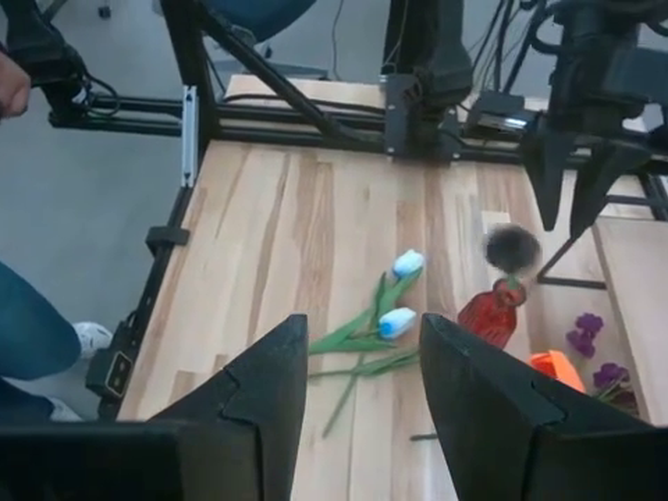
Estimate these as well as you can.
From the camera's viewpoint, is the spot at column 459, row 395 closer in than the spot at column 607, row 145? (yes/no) Yes
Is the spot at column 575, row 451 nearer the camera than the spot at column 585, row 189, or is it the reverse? spot at column 575, row 451
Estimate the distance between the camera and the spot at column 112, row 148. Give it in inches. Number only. 73.5
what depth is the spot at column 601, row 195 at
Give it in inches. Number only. 14.7
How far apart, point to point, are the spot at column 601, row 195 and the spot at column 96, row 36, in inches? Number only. 106.0
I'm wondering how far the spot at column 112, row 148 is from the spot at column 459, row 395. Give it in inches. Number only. 81.7
